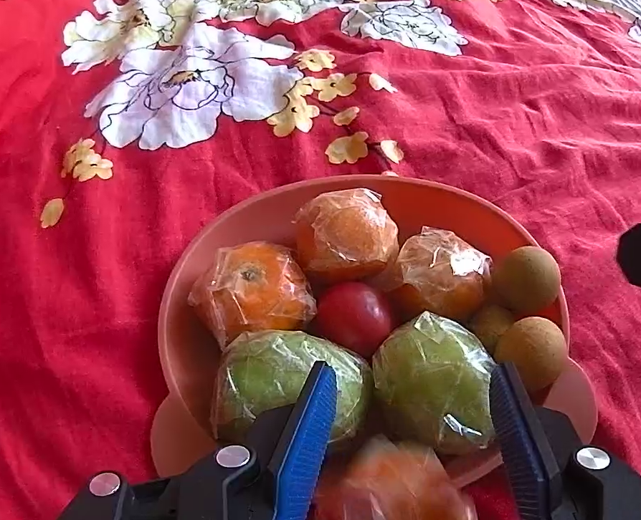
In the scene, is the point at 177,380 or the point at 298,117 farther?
the point at 298,117

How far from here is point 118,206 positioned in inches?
7.87

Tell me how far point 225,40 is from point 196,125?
0.118 m

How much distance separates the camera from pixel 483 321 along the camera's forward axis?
153 mm

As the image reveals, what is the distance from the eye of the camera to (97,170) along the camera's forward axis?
0.697ft

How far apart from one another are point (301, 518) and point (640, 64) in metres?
0.471

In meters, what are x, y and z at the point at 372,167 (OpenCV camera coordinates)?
(0.025, -0.046, 0.217)

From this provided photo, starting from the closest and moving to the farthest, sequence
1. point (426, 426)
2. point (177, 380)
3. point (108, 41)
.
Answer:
point (426, 426) → point (177, 380) → point (108, 41)

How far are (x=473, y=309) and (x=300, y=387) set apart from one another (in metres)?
0.071

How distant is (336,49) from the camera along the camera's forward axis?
299 millimetres

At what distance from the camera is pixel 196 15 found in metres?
0.342

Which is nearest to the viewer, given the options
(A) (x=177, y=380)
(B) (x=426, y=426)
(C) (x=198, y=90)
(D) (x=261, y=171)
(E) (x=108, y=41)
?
(B) (x=426, y=426)

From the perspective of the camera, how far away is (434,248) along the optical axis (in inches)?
6.35

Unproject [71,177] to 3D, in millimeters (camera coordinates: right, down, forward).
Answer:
(-138, -44, 211)

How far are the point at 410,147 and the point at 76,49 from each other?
31.5 cm

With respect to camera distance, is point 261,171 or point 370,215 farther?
point 261,171

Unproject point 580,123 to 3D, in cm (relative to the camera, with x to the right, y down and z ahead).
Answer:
(17.0, -9.5, 24.9)

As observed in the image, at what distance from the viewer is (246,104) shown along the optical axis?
0.247 meters

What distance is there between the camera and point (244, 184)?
21.5 cm

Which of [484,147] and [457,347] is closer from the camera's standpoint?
[457,347]

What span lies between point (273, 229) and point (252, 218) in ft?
0.033

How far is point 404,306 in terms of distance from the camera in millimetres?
159

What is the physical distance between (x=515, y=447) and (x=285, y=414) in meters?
0.052
